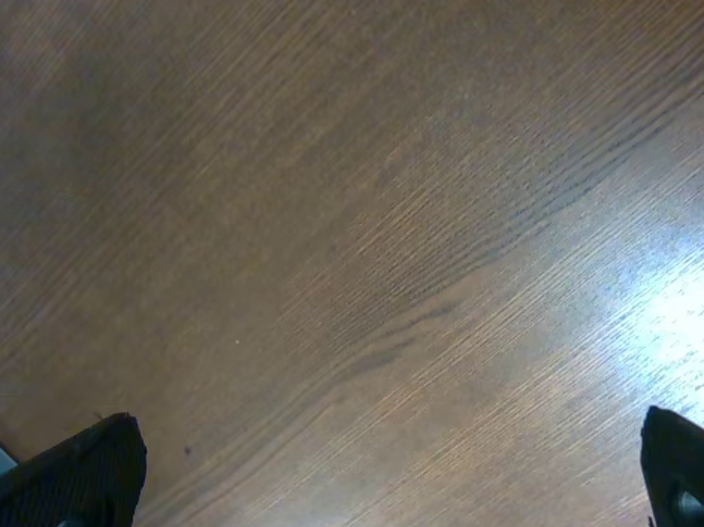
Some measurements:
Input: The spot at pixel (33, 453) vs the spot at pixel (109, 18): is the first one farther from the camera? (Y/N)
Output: Y
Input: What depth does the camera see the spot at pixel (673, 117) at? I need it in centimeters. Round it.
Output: It's about 27 cm away.
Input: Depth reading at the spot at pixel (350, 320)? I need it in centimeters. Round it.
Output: Looks like 32 cm.
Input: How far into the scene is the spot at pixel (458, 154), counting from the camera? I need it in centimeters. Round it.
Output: Depth: 29 cm.
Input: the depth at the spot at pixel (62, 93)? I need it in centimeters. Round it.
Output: Somewhere near 31 cm.
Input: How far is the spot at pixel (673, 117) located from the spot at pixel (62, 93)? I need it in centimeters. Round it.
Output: I get 37 cm.
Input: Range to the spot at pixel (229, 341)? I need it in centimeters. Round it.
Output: It's about 33 cm away.
